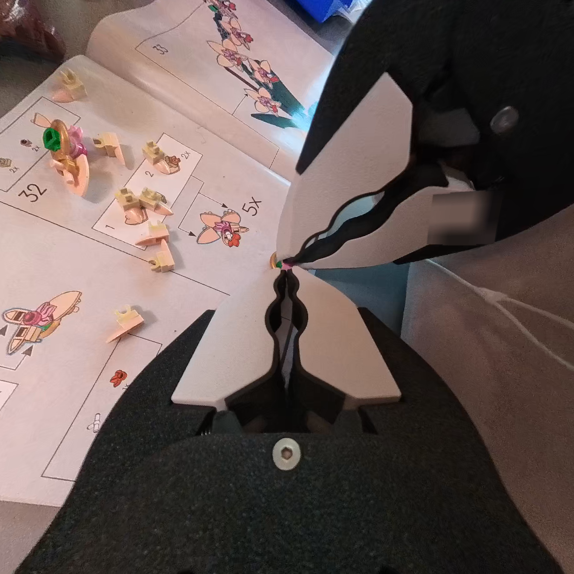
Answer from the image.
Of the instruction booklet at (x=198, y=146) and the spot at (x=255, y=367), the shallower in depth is the spot at (x=255, y=367).
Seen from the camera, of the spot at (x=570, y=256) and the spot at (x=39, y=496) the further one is the spot at (x=570, y=256).
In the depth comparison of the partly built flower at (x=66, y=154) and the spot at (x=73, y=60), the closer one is the partly built flower at (x=66, y=154).
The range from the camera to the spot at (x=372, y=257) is 11.9 cm.
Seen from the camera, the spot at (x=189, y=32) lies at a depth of 18.0 cm.
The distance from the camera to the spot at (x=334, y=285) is 17.3 cm.
